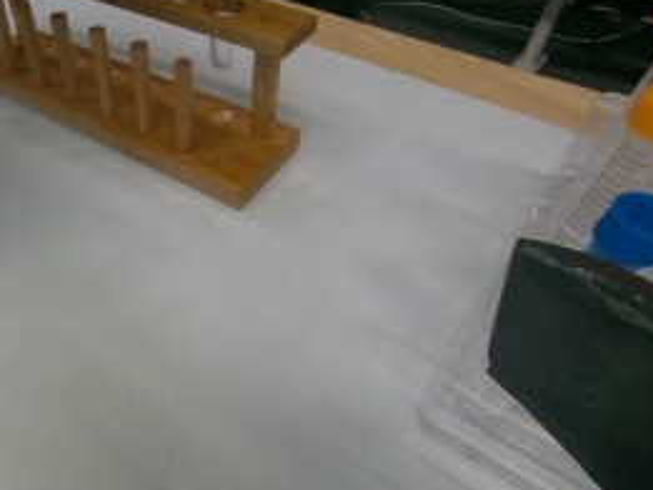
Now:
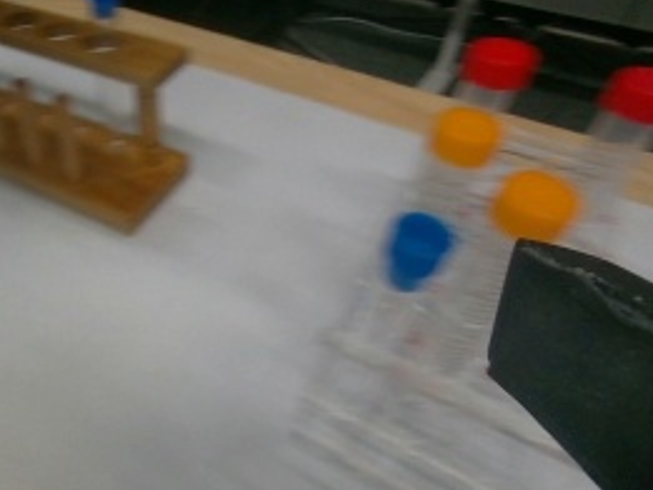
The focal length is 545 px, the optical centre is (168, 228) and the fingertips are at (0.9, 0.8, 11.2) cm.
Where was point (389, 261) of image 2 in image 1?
[593, 246]
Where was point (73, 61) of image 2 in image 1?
[193, 25]
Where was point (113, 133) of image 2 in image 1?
[222, 104]
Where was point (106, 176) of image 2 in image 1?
[215, 147]
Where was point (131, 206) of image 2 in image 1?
[242, 179]
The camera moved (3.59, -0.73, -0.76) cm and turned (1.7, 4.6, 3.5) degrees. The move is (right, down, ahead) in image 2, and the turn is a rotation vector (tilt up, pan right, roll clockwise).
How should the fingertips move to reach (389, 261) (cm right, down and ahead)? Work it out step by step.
Same point in image 1: (593, 246)
Lens distortion: small
Without the rotation = (593, 246) rotated by (-1.7, -4.6, -3.5) degrees = (528, 237)
Disparity in x = 528 - 389 = 139 px
Pixels from centre = 528 - 168 = 360 px
Depth = (focal length * move right - pixels from centre * move ahead) / disparity = (545 * 3.59 - 360 * (-0.76)) / 139 = (1956.55 - (-273.6)) / 139 = 2230.15 / 139 = 16.0 cm
Right of the camera = (x - centre x) * depth / focal length = (389 - 168) * 16.0 / 545 = 6.5 cm
Down from the camera = (y - centre y) * depth / focal length = (261 - 228) * 16.0 / 545 = 1.0 cm
From the fingertips = (right, down, depth) - fingertips = (6.5, 1.0, 16.0) - (0.9, 0.8, 11.2) = (5.6, 0.2, 4.8) cm
Between the fingers? no
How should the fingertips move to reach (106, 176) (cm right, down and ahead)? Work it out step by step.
Same point in image 1: (215, 147)
Lens distortion: small
Without the rotation = (215, 147) rotated by (-1.7, -4.6, -3.5) degrees = (167, 162)
Disparity in x = 167 - 106 = 61 px
Pixels from centre = 167 - 168 = -1 px
Depth = (focal length * move right - pixels from centre * move ahead) / disparity = (545 * 3.59 - (-1) * (-0.76)) / 61 = (1956.55 - 0.76) / 61 = 1955.79 / 61 = 32.1 cm
Right of the camera = (x - centre x) * depth / focal length = (106 - 168) * 32.1 / 545 = -3.7 cm
Down from the camera = (y - centre y) * depth / focal length = (176 - 228) * 32.1 / 545 = -3.1 cm
From the fingertips = (right, down, depth) - fingertips = (-3.7, -3.1, 32.1) - (0.9, 0.8, 11.2) = (-4.6, -3.9, 20.9) cm
Between the fingers? no
